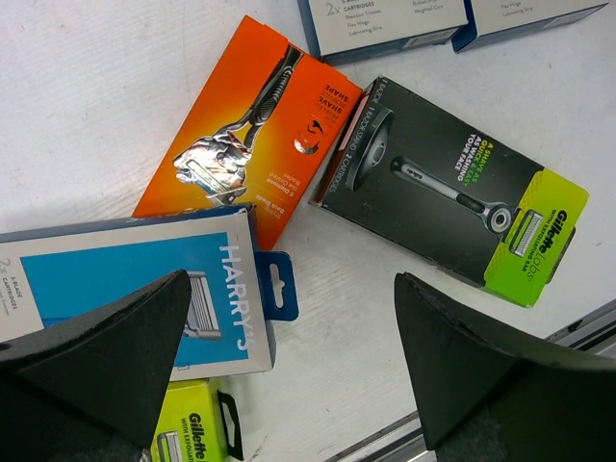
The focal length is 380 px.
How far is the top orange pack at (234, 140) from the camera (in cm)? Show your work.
Actual span ≈ 9.7 cm
Endpoints: (189, 114), (308, 183)
Span in the image = √((308 − 189)² + (183 − 114)²) = 138 px
Distance = focal length × actual span ÷ span in the image = 380 × 9.7 ÷ 138 = 26.7 cm
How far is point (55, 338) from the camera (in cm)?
8.0
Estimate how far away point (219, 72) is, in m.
0.264
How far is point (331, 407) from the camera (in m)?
0.327
